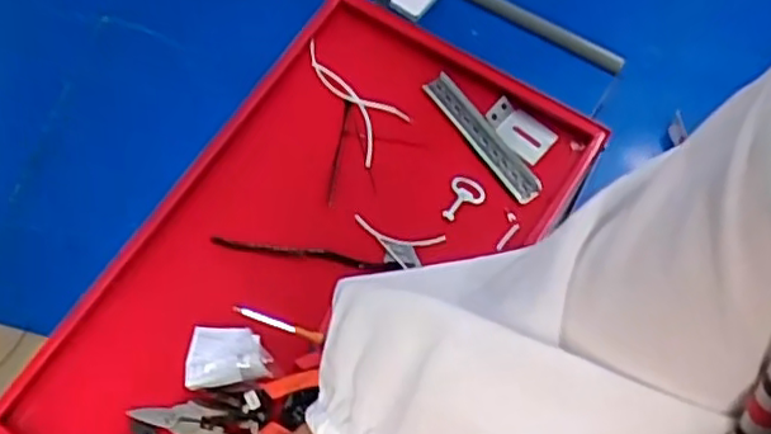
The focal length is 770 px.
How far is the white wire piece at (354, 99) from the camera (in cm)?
102.5
